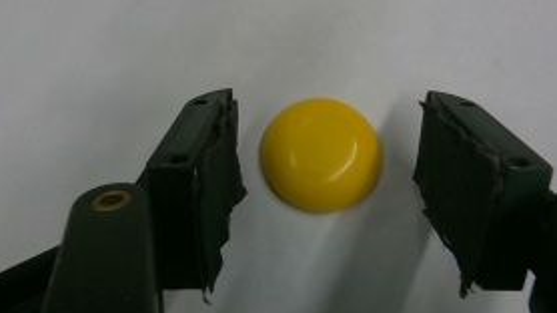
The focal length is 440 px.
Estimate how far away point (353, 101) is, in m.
0.117
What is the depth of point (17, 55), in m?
0.121
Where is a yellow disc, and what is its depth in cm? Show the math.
Position in the image: (319, 151)
Edges: (261, 155), (381, 155)
Span in the image = 381 - 261 = 120 px
True span: about 3.0 cm
Depth = focal length * true span / span in the image = 440 * 3.0 / 120 = 11.0 cm
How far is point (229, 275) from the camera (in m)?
0.100
